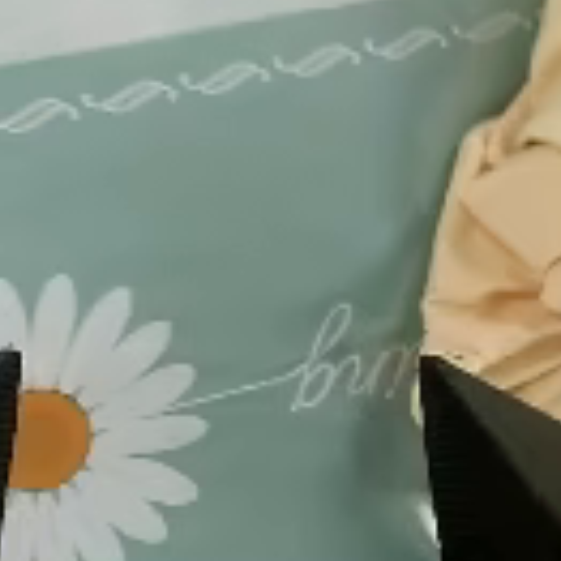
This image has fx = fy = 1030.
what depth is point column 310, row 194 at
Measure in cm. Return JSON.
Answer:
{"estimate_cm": 37.3}
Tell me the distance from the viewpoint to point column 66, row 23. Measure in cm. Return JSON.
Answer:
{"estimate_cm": 33.8}
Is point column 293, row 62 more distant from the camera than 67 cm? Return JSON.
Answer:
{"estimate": false}
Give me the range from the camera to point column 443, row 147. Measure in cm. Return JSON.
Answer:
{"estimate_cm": 38.6}
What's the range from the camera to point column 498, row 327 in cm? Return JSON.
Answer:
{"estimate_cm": 37.8}
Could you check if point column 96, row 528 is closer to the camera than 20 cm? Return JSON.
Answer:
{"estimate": false}
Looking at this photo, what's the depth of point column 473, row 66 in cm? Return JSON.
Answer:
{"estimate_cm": 38.4}
